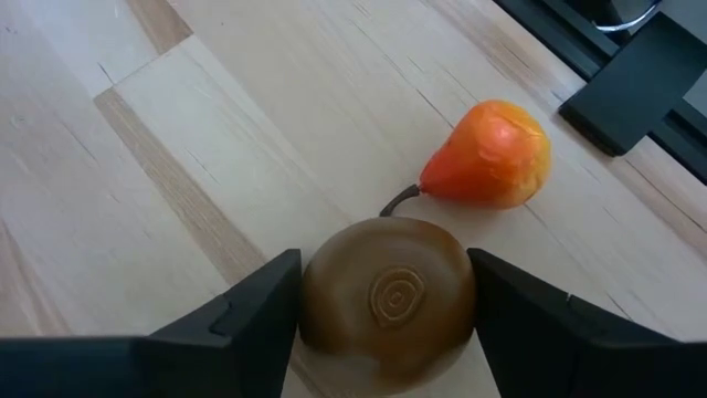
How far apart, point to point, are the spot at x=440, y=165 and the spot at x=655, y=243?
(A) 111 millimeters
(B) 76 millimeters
B
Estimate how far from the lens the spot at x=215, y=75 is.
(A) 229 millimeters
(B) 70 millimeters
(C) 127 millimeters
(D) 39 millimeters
C
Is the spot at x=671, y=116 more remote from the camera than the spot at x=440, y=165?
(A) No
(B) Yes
B
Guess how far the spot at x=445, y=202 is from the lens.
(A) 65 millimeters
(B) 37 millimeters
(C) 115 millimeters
C
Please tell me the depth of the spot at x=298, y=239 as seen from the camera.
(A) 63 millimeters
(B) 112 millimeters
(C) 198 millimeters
B
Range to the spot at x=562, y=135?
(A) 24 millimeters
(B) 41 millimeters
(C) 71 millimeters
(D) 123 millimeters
D
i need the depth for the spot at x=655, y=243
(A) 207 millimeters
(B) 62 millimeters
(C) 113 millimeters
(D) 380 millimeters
C
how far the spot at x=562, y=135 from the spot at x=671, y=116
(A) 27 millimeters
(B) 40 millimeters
B
